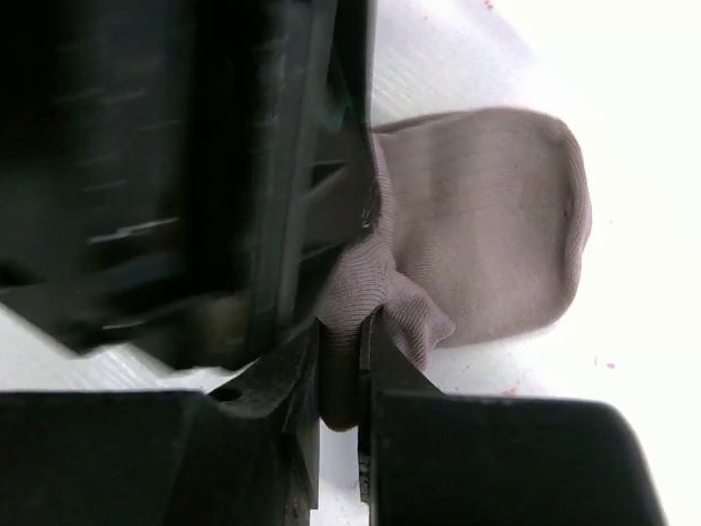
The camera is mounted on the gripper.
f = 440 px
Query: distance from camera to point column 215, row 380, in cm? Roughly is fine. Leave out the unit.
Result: 16
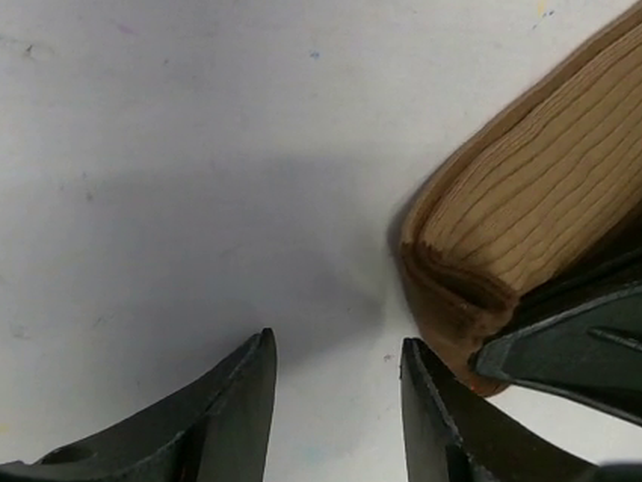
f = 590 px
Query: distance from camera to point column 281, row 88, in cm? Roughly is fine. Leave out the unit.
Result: 13
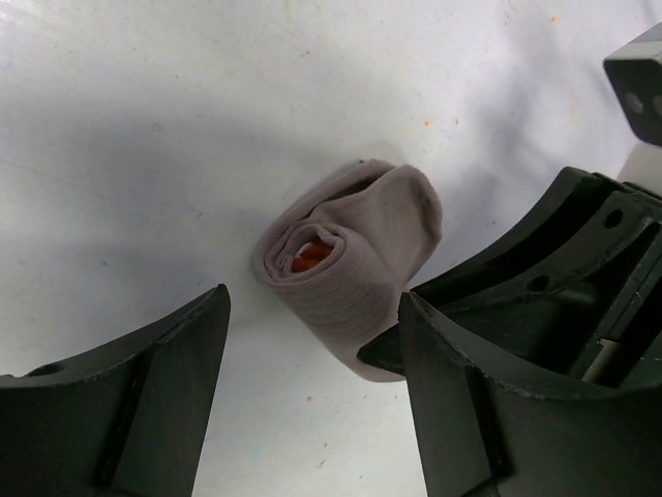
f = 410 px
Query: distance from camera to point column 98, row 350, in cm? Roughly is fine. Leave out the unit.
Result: 9
